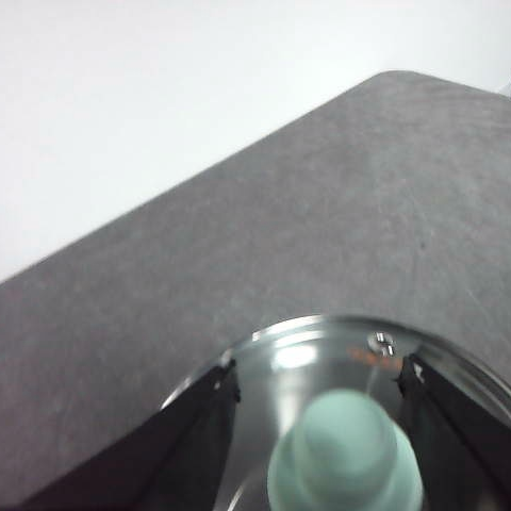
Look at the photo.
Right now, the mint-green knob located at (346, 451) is 3.0 cm from the gripper tips.
